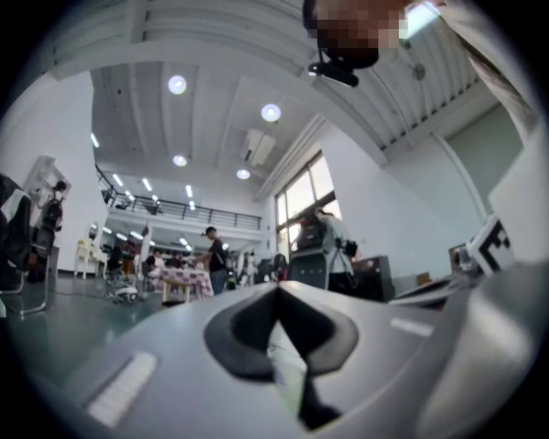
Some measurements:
What's the camera's distance to the surface at 269,179 in m?
Answer:
5.55 m
Is the surface at 181,266 nearer to the camera than the surface at 269,153, or the other way round?
Answer:
The surface at 181,266
Could you estimate how far the surface at 243,177 is from the camera in m?
Answer:
5.44 m
Compare the surface at 366,185 with the surface at 212,206: which one is closer to the camera?
Answer:
The surface at 366,185
What's the distance from my viewpoint to the surface at 393,199 in m?
Answer:
1.72 m
